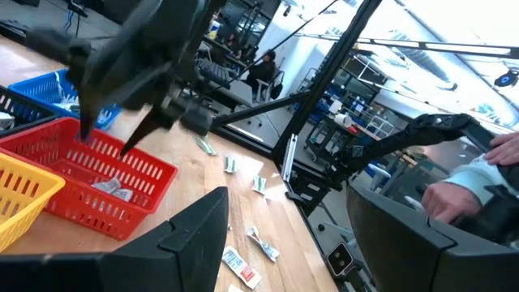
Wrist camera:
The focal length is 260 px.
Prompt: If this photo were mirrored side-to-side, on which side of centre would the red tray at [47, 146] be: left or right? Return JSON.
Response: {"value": "right"}

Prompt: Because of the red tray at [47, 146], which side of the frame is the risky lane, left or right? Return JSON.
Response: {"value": "left"}

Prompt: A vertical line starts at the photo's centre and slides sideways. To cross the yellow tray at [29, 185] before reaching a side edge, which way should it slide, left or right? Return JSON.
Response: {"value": "left"}

